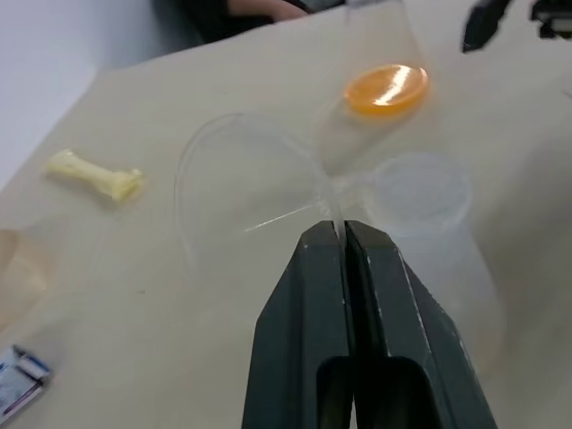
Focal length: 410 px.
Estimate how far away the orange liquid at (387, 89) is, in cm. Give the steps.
True size ≈ 9.4 cm
Edges: (347, 103), (427, 77)
Size in pixels = sqrt((427 - 347)^2 + (103 - 77)^2) = 84 px
Distance from the camera = focal length * true size / size in pixels = 410 * 9.4 / 84 = 45.9 cm
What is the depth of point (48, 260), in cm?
43.7
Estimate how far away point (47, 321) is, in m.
0.383
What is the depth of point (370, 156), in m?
0.396
